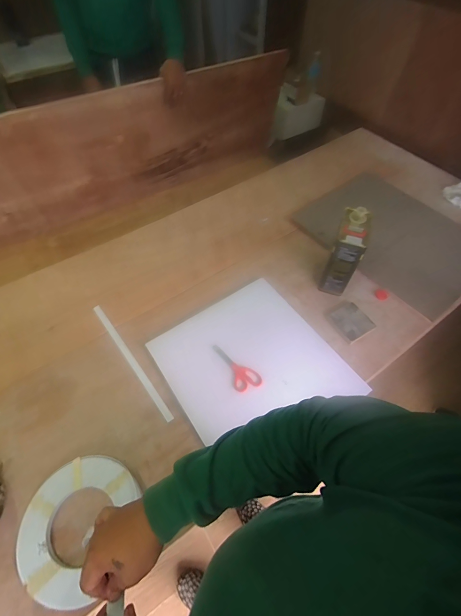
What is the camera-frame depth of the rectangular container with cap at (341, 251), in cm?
97.4
